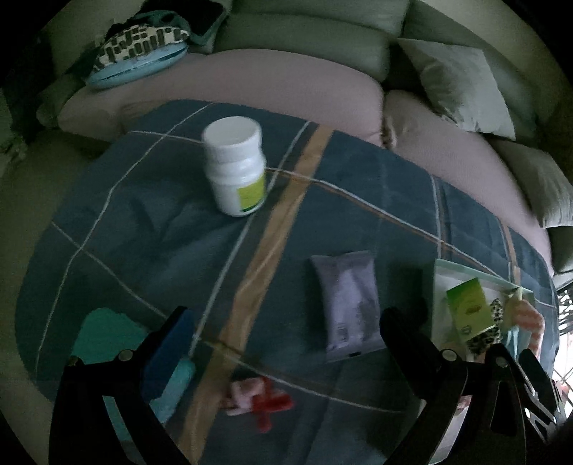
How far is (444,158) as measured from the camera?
0.365 metres

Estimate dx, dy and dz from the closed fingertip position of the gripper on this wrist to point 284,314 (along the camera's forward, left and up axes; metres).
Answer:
(0.066, 0.000, -0.028)

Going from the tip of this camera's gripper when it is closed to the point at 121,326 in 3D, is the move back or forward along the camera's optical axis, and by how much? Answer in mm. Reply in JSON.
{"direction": "back", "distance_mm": 24}

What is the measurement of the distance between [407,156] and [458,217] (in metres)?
0.171

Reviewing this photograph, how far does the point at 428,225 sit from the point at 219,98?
47.0 cm

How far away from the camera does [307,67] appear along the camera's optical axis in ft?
1.703

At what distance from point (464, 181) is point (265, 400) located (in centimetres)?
52.2

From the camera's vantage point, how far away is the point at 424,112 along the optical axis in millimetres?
467

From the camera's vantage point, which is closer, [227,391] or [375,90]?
[227,391]

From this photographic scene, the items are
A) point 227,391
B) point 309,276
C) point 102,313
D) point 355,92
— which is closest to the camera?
point 102,313

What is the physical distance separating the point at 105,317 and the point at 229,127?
0.596ft

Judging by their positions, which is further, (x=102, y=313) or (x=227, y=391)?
(x=227, y=391)

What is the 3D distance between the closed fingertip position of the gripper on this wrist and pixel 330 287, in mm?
77

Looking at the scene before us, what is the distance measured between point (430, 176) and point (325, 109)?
250 millimetres

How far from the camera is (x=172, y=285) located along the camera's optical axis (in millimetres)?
197

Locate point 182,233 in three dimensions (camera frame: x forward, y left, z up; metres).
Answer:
(0.223, 0.113, 0.014)

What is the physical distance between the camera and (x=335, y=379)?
0.171 meters

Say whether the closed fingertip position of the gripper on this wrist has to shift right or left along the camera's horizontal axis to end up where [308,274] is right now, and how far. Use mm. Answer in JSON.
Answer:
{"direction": "right", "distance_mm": 23}

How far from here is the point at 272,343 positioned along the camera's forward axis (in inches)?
7.21

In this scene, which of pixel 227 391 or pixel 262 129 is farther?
pixel 262 129

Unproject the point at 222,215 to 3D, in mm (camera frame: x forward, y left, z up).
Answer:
(239, 70, 34)

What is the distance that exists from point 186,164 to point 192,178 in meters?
0.032

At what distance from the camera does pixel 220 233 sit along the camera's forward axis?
229 millimetres

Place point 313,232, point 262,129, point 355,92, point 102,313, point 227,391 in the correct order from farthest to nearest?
point 355,92, point 262,129, point 313,232, point 227,391, point 102,313

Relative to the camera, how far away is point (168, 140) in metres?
0.285

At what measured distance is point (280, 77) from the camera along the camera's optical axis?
1.491 ft

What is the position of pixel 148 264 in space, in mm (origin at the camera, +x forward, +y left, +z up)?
(202, 146, -19)
